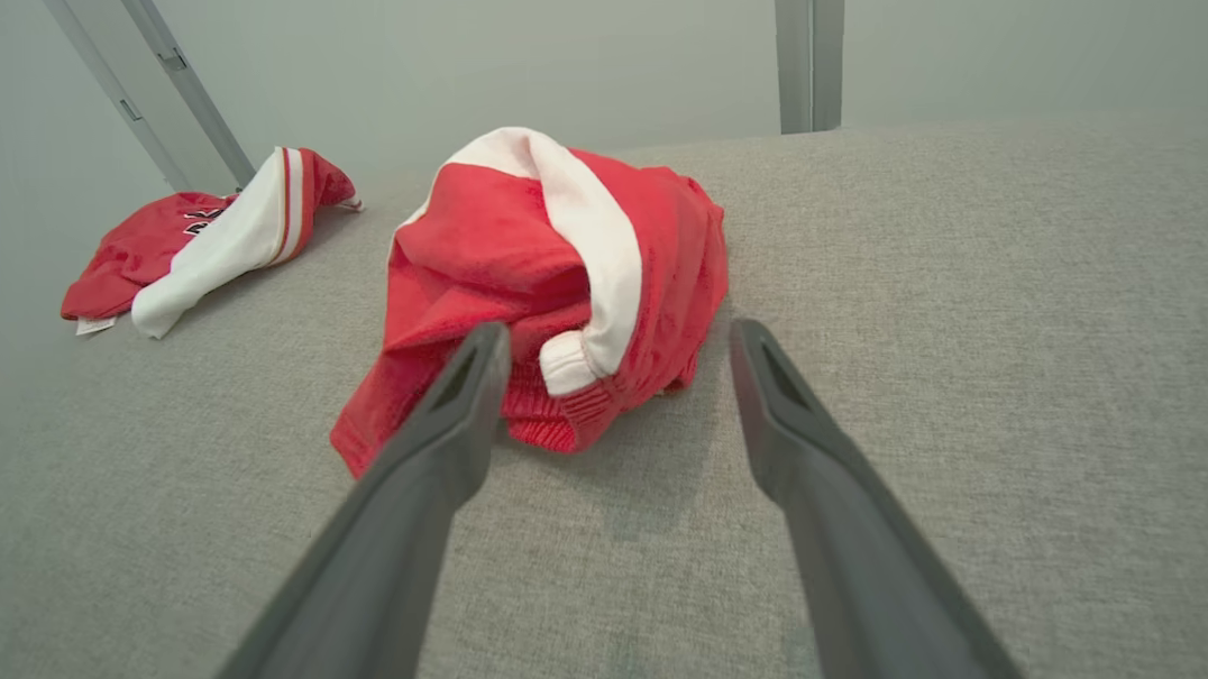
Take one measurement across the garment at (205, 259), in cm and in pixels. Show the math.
Real size ≈ 15.8 cm
Opposite edges: (133, 313), (334, 166)
Size in the image = √((334 - 133)² + (313 - 166)²) = 249 px
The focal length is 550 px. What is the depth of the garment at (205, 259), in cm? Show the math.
Depth = focal length × real size / size in the image = 550 × 15.8 / 249 = 34.9 cm
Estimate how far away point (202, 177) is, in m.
0.88
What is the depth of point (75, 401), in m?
0.33
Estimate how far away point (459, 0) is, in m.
0.66
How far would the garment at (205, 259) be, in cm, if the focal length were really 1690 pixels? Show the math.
Depth = focal length × real size / size in the image = 1690 × 15.8 / 249 = 107.2 cm
